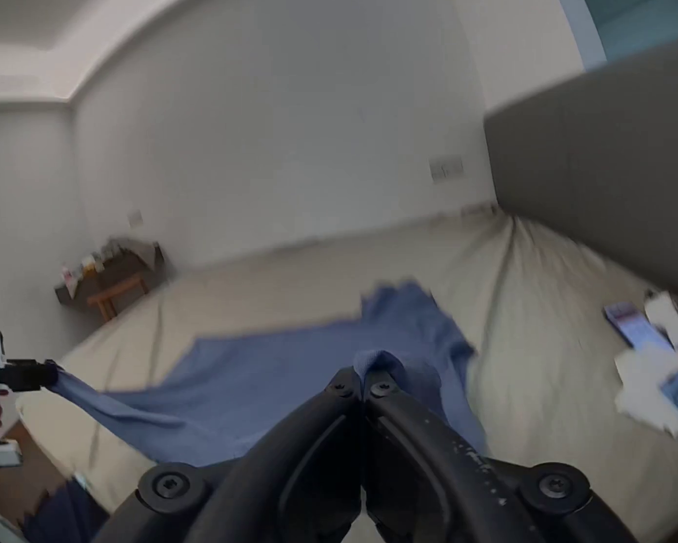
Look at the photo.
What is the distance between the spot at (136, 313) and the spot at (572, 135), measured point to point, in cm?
About 184.3 cm.
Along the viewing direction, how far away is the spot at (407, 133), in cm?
About 129.5 cm.
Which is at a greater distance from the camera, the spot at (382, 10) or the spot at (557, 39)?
The spot at (382, 10).
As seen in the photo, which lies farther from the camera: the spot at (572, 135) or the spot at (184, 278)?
The spot at (184, 278).
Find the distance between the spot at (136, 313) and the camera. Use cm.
About 114.0 cm.
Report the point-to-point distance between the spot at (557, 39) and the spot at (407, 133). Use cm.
About 90.7 cm.
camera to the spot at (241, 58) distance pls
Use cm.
About 126.4 cm.
